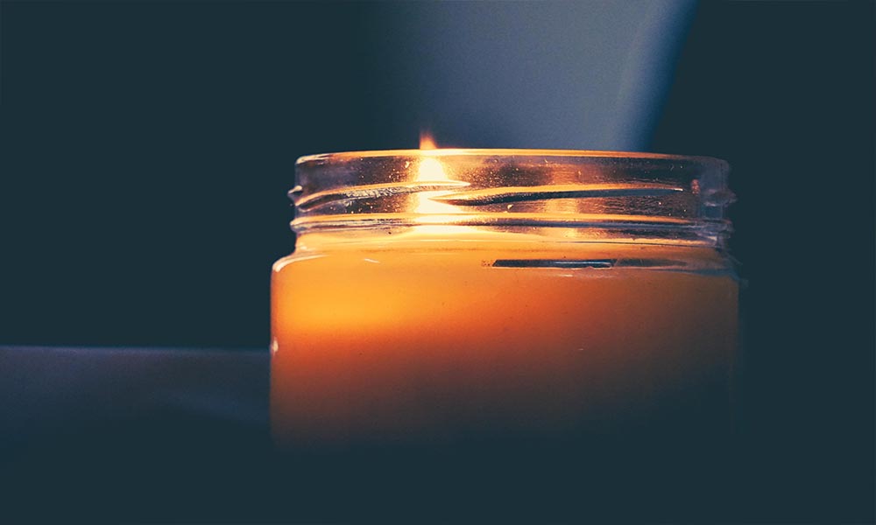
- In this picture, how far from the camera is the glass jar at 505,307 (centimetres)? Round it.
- 25 centimetres.
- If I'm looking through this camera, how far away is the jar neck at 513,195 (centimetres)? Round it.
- 26 centimetres.
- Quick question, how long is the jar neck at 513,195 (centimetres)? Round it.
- 7 centimetres.
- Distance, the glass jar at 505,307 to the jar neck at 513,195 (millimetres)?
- 21 millimetres.
